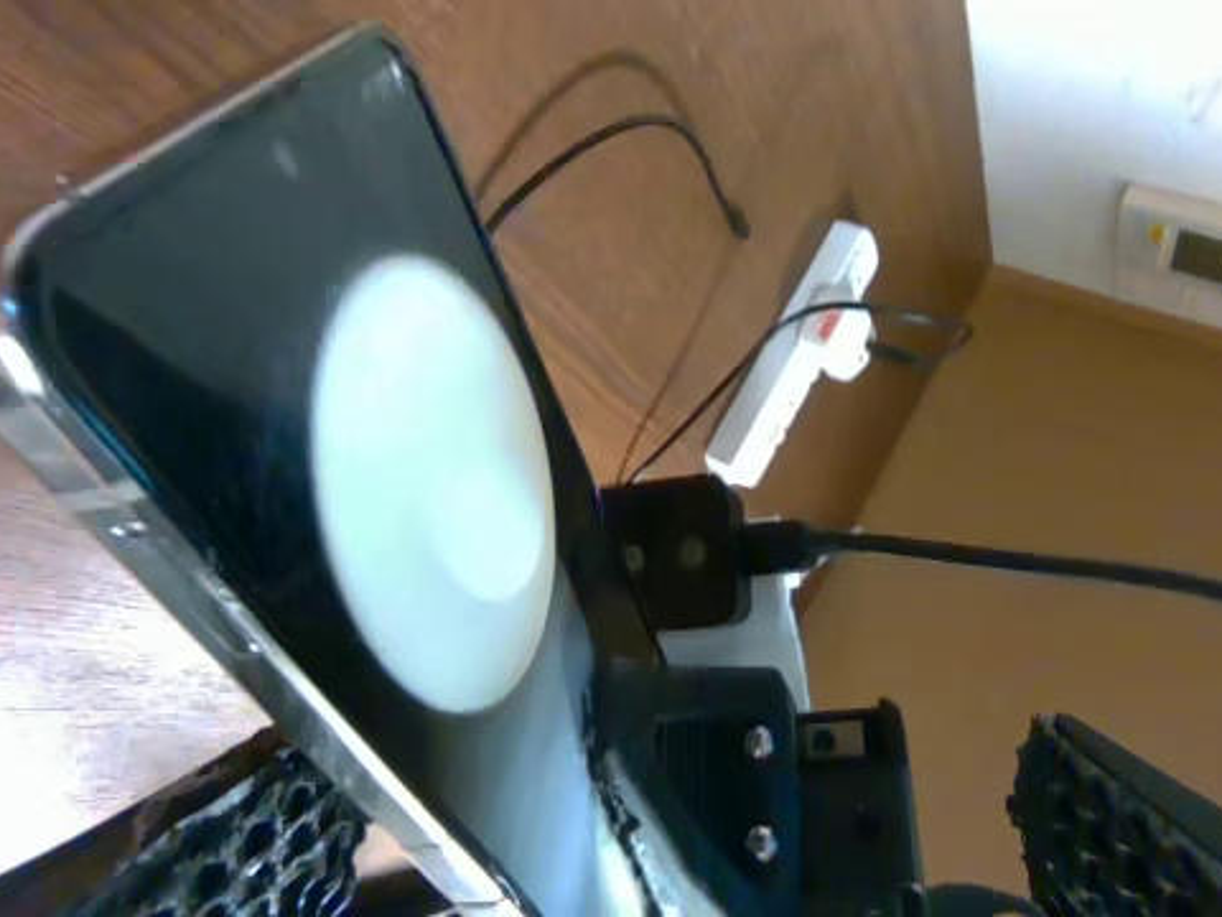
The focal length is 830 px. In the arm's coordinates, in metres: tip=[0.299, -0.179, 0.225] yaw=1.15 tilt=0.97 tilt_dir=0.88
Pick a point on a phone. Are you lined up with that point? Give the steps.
Phone: at (128, 322)
Going straight down, the gripper lands at: (523, 635)
Gap right in the picture: about -0.026 m
Gap up in the picture: about 0.058 m
Picture right, in the arm's axes = (cos(yaw), sin(yaw)) = (cos(1.15), sin(1.15)) = (0.408, 0.913)
Picture up, in the arm's axes = (-sin(yaw), cos(yaw)) = (-0.913, 0.408)
Move = gap right * picture right + gap up * picture up = -0.026 * (0.408, 0.913) + 0.058 * (-0.913, 0.408) = (-0.064, 0.000) m
Target = tip + move = (0.299, -0.179) + (-0.064, 0.000) = (0.235, -0.179) m
Length of the move = sqrt((-0.064)^2 + 0.000^2) = 0.064 m
Lined up (within 0.02 m)? 0.064 >= 0.02, so no
